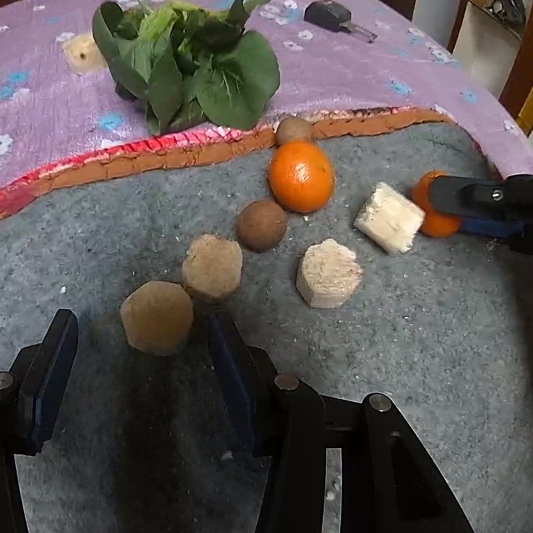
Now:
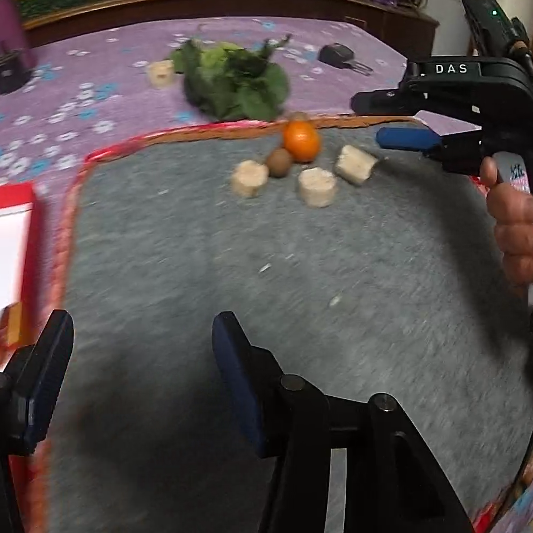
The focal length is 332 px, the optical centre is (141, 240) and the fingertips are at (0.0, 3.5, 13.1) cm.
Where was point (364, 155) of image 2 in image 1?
[404, 208]
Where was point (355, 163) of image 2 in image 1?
[391, 222]
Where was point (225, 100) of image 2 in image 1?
[170, 98]
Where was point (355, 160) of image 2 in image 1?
[390, 216]
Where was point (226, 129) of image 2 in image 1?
[173, 149]
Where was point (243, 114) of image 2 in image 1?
[201, 116]
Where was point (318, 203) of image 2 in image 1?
[328, 305]
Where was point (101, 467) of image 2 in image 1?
out of view
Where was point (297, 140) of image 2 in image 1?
[295, 182]
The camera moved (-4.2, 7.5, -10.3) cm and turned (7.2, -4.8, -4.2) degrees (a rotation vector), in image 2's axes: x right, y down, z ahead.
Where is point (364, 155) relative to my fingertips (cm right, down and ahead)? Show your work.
In image 1: (404, 208)
Lens distortion: too large to triangulate
Depth ≈ 21.1 cm
Right of the camera ≈ 17.5 cm
Down from the camera ≈ -6.7 cm
Offset = (right, down, depth) - fingertips = (17.5, -6.7, 21.1) - (0.0, 3.5, 13.1) = (17.5, -10.2, 8.0) cm
If I closed now, would that point be between the fingertips? no
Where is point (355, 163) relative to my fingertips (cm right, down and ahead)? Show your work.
In image 1: (391, 222)
Lens distortion: too large to triangulate
Depth ≈ 21.2 cm
Right of the camera ≈ 16.5 cm
Down from the camera ≈ -6.0 cm
Offset = (right, down, depth) - fingertips = (16.5, -6.0, 21.2) - (0.0, 3.5, 13.1) = (16.5, -9.5, 8.1) cm
If I closed now, would that point be between the fingertips? no
